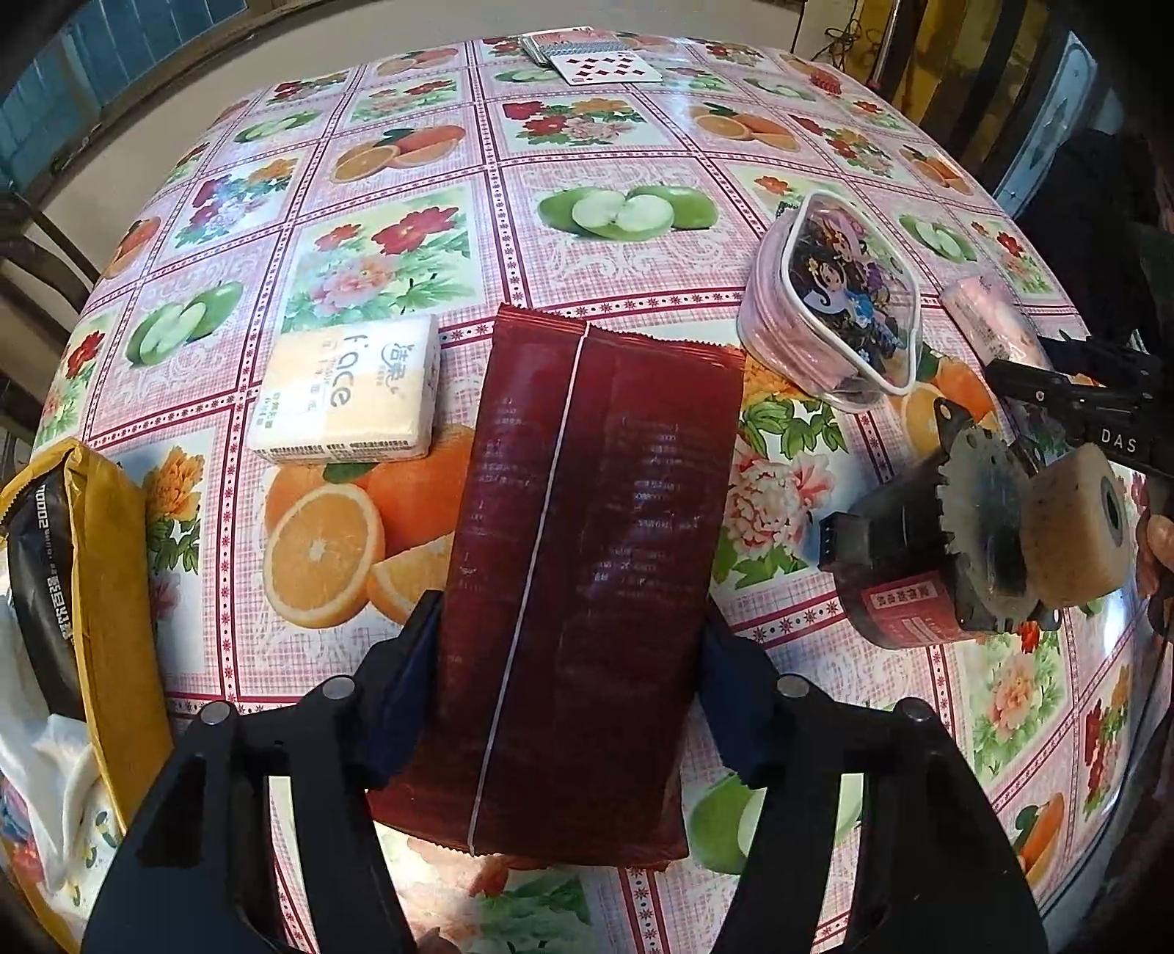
The true width of the dark red packet is 6.0 centimetres.
The dark red packet has a depth from the camera of 9.9 centimetres.
The depth of the fruit-print tablecloth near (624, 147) is 21.4 centimetres.
